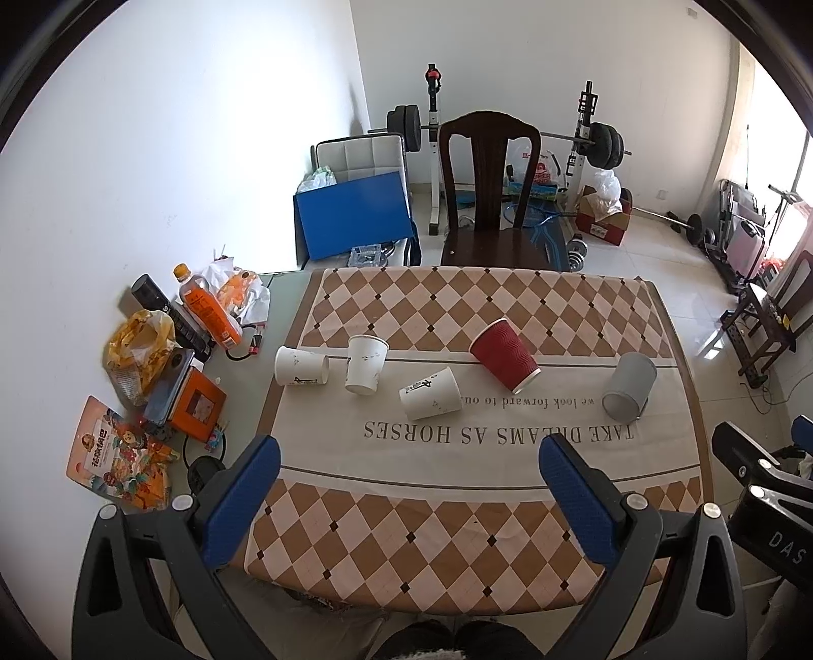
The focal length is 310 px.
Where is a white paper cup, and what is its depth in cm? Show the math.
Position in the image: (365, 349)
Endpoints: (347, 362), (382, 367)
Size in the image = √((382 - 347)² + (367 - 362)²) = 35 px
Real size ≈ 6.1 cm
Depth = focal length × real size / size in the image = 310 × 6.1 / 35 = 54.0 cm
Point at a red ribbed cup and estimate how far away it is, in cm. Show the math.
Position in the image: (498, 347)
Endpoints: (483, 330), (531, 381)
Size in the image = √((531 - 483)² + (381 - 330)²) = 70 px
Real size ≈ 11.6 cm
Depth = focal length × real size / size in the image = 310 × 11.6 / 70 = 51.4 cm
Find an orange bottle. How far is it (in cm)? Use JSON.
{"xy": [196, 294], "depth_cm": 50.2}
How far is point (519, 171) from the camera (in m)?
1.787
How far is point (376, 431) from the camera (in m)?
0.513
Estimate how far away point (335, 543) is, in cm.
40.6
